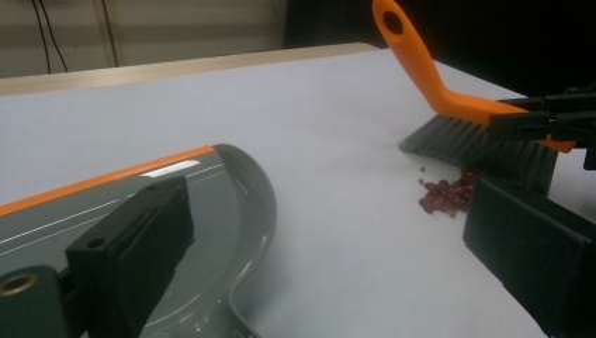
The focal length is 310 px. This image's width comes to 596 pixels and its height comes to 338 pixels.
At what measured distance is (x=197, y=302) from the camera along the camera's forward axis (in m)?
0.162

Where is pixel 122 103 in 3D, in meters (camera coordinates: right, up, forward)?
(-0.178, 0.066, 0.309)

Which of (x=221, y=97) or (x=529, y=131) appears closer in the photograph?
(x=529, y=131)

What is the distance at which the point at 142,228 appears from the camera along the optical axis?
0.067m

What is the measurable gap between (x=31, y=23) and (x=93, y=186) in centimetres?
122.6

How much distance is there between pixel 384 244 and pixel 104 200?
0.194 metres

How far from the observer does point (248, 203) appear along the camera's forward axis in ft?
0.738

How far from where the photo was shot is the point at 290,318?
6.46 inches

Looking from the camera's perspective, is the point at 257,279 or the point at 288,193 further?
the point at 288,193

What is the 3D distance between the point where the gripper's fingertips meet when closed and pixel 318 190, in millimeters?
138

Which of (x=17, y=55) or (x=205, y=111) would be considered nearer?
(x=205, y=111)

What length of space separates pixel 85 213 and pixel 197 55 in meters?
1.490

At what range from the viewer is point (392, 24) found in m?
0.234

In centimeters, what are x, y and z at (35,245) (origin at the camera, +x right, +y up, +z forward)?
(-14.7, -4.4, 17.0)

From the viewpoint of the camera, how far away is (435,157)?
1.042 ft

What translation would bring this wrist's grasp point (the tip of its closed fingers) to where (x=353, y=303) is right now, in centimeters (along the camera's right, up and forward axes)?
(2.2, -7.2, 6.4)

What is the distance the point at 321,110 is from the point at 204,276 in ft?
0.801

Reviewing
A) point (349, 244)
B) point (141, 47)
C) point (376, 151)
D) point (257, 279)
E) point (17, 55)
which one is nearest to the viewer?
point (257, 279)

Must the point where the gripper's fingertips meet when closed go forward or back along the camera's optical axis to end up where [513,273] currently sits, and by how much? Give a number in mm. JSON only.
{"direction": "back", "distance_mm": 40}

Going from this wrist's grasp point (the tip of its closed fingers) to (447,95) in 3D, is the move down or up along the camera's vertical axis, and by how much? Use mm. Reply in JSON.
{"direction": "up", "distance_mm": 70}

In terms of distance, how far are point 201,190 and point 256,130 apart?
103mm

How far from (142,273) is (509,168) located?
34.4cm

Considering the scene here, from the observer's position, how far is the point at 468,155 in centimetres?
31.9

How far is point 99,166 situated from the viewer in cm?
23.2

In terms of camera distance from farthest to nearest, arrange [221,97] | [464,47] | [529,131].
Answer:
[464,47] → [221,97] → [529,131]

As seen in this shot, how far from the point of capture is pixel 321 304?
0.173 meters

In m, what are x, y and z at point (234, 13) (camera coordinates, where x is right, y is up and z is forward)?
(-0.312, 0.772, 1.511)
